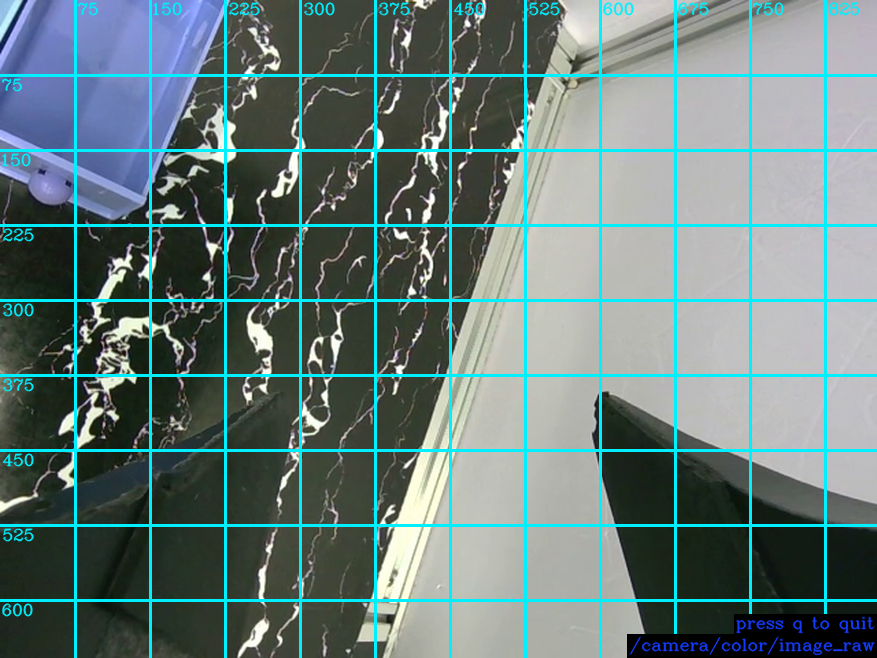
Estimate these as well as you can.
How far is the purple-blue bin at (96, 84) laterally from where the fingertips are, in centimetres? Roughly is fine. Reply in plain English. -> Approximately 21 cm to the left.
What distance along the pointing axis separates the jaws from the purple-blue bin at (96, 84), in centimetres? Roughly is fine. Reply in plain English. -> About 24 cm, forward only.
